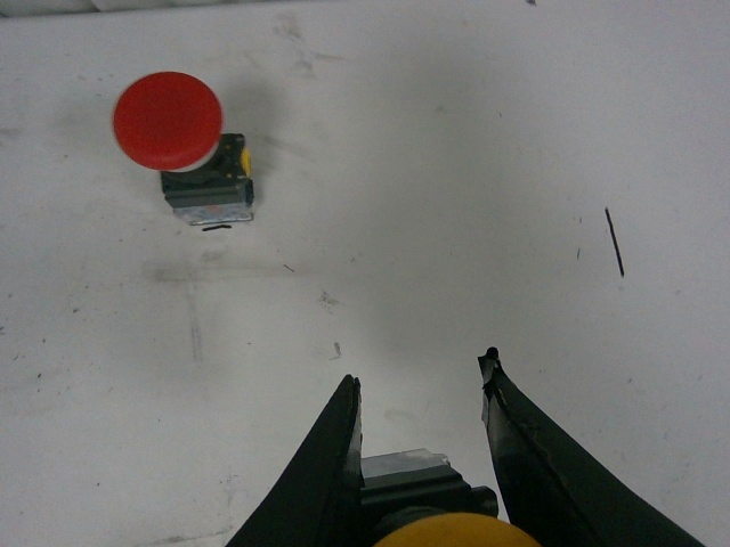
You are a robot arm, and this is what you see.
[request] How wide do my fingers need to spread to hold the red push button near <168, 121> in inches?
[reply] 1.5 inches
